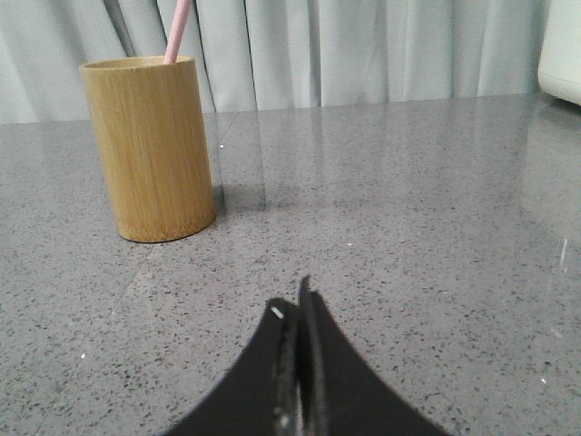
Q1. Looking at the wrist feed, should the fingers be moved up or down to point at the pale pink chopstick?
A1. up

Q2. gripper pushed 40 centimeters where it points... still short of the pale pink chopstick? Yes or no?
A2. No

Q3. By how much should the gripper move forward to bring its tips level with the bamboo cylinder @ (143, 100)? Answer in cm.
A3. 21.0

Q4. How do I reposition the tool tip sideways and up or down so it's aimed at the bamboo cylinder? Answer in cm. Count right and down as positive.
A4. -10.1, -3.2

